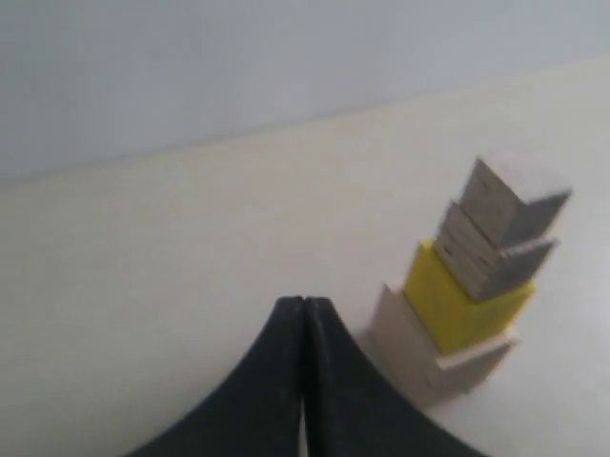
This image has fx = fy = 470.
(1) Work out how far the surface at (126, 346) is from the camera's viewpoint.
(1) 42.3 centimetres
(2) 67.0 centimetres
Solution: (1) 42.3 centimetres
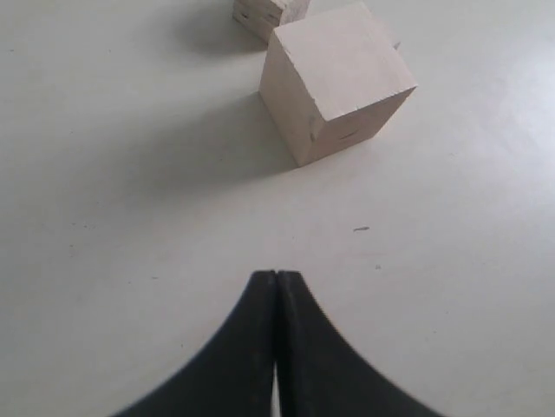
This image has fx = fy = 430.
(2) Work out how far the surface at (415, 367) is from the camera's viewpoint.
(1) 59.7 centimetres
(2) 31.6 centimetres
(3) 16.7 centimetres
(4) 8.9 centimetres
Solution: (2) 31.6 centimetres
